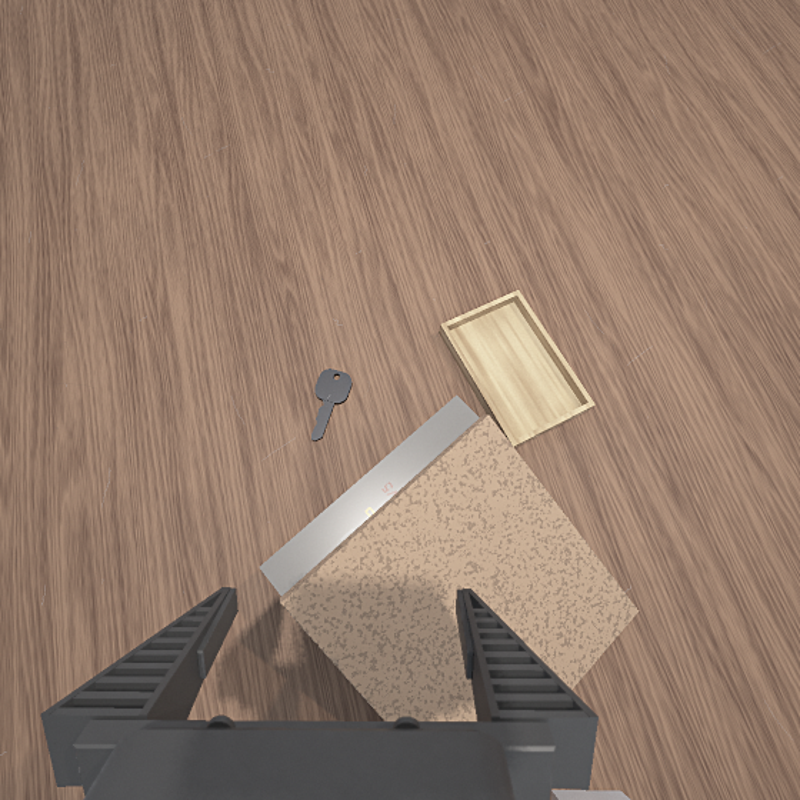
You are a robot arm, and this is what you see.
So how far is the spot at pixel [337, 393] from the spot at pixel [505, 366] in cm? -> 10.1
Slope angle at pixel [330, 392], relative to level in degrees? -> 1
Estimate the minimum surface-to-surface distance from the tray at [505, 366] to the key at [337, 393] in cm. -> 6.2
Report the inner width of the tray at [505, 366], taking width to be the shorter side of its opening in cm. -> 4.9
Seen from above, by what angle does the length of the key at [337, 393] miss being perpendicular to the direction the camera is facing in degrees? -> 73
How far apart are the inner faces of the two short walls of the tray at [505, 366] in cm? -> 7.8
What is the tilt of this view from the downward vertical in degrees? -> 20
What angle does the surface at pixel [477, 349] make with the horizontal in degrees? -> 0
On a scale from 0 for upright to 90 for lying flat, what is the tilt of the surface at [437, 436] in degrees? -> 90
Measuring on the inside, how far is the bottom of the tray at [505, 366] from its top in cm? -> 0.8
